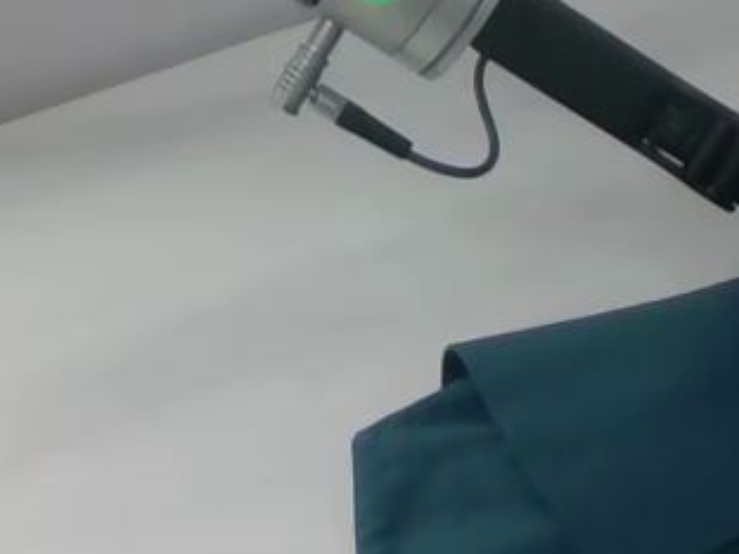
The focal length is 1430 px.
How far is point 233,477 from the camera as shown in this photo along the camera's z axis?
19.20 inches

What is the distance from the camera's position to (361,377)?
0.521 metres

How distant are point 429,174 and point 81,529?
24.7 cm

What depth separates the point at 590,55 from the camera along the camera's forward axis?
0.444 meters

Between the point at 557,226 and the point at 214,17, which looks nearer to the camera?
the point at 557,226

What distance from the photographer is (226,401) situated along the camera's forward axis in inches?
20.83

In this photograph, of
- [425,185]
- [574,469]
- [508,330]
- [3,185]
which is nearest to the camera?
[574,469]

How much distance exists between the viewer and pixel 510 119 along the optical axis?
0.680 metres

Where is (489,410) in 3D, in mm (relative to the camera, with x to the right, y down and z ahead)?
(40, 45, 477)

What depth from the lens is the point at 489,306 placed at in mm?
544

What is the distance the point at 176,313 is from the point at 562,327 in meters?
0.175

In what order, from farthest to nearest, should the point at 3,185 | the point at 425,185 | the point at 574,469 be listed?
the point at 3,185 → the point at 425,185 → the point at 574,469

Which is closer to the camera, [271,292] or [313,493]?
[313,493]

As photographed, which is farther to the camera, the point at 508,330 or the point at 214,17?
the point at 214,17

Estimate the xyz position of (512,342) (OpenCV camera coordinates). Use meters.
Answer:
(0.050, 0.023, 0.495)

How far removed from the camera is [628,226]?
570 millimetres

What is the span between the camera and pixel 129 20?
2.767ft

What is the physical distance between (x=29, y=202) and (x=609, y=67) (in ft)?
1.213

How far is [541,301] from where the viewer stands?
0.537m

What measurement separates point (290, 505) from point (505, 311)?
0.121 m

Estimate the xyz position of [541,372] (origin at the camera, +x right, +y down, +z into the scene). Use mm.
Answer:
(58, 32, 484)

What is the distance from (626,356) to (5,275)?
30.8 centimetres

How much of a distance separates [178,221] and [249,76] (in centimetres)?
16.5
